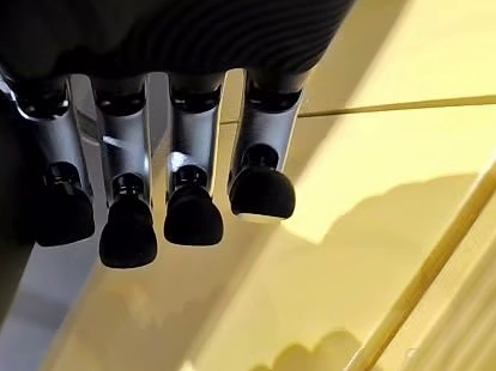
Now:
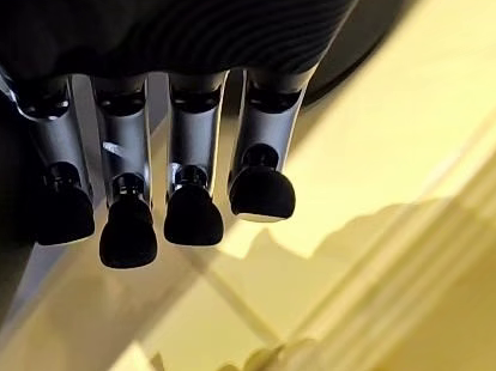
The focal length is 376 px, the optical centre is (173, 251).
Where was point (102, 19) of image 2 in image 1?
on the gripper
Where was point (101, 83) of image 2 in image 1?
on the gripper
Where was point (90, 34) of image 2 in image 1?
on the gripper
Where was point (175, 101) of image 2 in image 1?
on the gripper
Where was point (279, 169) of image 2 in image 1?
on the gripper
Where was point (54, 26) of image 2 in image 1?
on the gripper
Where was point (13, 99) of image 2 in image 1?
on the gripper
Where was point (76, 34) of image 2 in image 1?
on the gripper
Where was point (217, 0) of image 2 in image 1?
on the gripper
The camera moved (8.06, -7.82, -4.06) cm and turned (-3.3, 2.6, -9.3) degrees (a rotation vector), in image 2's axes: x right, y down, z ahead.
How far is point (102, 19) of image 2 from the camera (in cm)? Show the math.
In image 1: it moves with the camera, so can't triangulate
Estimated depth ≈ 5.8 cm
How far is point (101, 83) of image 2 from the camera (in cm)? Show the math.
In image 1: it moves with the camera, so can't triangulate
Estimated depth ≈ 10.2 cm
